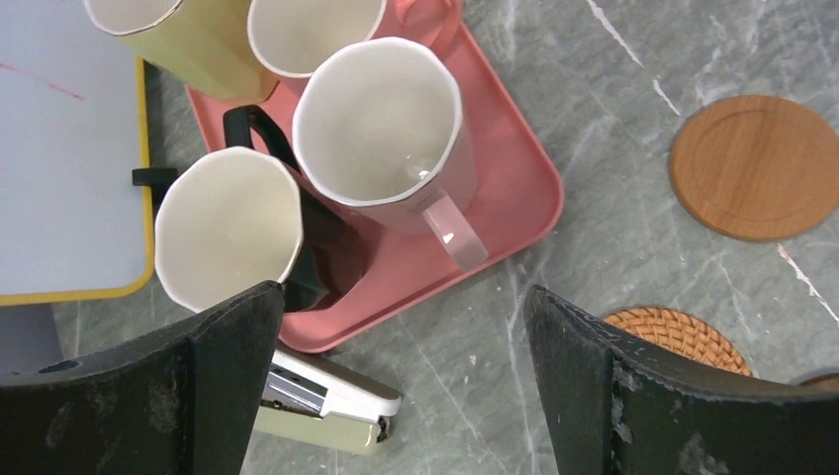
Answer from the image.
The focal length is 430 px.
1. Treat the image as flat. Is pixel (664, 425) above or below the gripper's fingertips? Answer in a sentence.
Pixel (664, 425) appears below the gripper's fingertips in the image.
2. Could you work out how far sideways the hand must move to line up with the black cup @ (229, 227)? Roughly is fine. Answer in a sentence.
Laterally, the black cup @ (229, 227) lies away from the gripper tips by 95 mm to the left.
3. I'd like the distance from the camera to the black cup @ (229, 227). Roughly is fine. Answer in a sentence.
In this image, the depth of the black cup @ (229, 227) is roughly 225 mm.
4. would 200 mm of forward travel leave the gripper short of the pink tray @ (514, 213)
nope
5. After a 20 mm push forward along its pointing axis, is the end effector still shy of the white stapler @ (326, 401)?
nope
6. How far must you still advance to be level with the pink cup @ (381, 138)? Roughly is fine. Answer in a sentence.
Counting only the direction the gripper points, the pink cup @ (381, 138) is ahead of the jaw tips by 129 mm.
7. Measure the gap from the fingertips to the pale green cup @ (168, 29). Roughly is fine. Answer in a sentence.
Right now, the pale green cup @ (168, 29) is 219 mm from the gripper tips.
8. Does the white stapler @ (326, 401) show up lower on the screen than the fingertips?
Yep.
